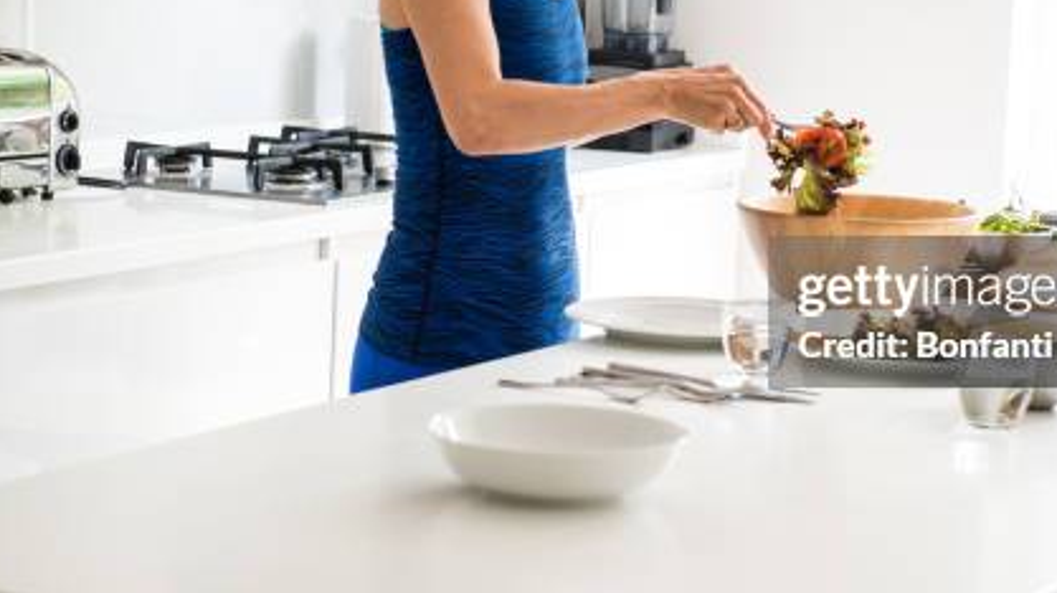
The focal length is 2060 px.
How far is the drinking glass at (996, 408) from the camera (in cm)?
201.8
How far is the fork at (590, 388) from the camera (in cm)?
210.7
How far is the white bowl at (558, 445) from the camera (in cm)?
162.7
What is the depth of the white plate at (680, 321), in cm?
240.4
